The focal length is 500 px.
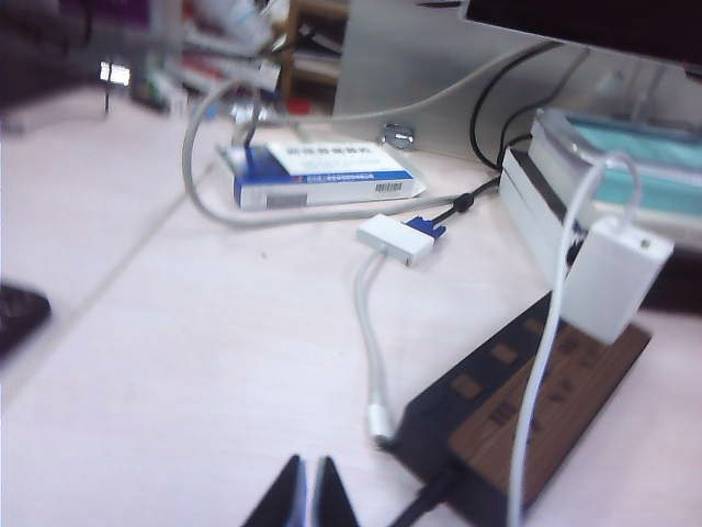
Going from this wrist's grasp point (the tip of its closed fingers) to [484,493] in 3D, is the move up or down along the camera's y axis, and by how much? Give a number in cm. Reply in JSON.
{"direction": "down", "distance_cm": 6.4}

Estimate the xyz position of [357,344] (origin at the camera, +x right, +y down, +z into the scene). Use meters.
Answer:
(-0.002, 0.052, 0.328)

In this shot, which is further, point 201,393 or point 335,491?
point 201,393

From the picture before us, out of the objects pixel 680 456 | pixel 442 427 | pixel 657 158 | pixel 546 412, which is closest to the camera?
pixel 442 427

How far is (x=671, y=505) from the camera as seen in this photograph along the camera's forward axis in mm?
263

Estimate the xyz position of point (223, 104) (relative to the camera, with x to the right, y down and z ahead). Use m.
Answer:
(-0.178, -0.207, 0.648)

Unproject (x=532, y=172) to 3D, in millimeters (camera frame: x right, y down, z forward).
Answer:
(179, -95, 518)

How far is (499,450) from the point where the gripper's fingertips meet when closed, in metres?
0.168

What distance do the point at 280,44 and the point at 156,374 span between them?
566mm

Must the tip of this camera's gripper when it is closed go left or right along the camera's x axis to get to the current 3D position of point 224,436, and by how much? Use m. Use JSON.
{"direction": "left", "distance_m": 0.060}

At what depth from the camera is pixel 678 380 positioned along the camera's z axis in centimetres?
35.2

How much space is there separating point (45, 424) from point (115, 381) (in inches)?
1.49

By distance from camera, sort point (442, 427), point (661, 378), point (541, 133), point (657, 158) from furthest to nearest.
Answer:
point (541, 133) → point (657, 158) → point (661, 378) → point (442, 427)

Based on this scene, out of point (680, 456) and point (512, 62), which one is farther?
point (512, 62)

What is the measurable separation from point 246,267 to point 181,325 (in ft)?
0.254

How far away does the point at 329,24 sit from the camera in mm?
668

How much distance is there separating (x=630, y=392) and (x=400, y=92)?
44.3cm

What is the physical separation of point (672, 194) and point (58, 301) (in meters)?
0.467

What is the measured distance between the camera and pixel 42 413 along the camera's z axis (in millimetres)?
250

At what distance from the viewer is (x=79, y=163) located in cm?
46.9

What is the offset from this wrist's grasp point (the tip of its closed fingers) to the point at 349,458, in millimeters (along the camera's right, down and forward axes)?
(4, 62, 162)

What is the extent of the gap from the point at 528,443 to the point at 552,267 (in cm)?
22.1

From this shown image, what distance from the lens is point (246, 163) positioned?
1.566 ft

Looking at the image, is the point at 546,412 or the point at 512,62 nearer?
the point at 546,412

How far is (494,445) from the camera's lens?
0.238m

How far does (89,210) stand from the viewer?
0.405 metres

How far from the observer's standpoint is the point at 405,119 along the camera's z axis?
64.7 cm
